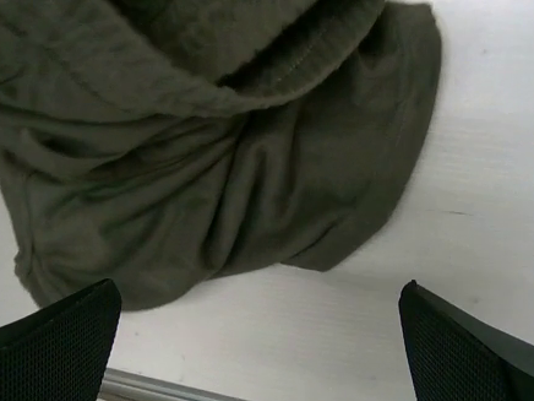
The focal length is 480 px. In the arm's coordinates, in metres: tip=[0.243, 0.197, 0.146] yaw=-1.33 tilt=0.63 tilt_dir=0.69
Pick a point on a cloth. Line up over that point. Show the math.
Cloth: pixel (200, 108)
Going straight down, the gripper lands at: (332, 201)
Offset right in the picture ≈ -0.040 m
Offset up in the picture ≈ 0.051 m
Picture right, in the arm's axes = (cos(yaw), sin(yaw)) = (cos(-1.33), sin(-1.33)) = (0.238, -0.971)
Picture up, in the arm's axes = (-sin(yaw), cos(yaw)) = (0.971, 0.238)
Move = offset right · picture right + offset up · picture up = -0.040 · (0.238, -0.971) + 0.051 · (0.971, 0.238) = (0.040, 0.051) m
Target = tip + move = (0.243, 0.197) + (0.040, 0.051) = (0.283, 0.248) m
Distance to move = √(0.040² + 0.051²) = 0.065 m
Already lined up (within 0.02 m)? 0.065 ≥ 0.02, so no
